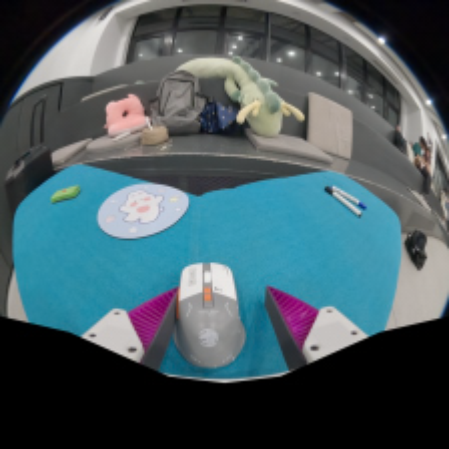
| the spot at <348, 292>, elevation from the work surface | 0 mm. |
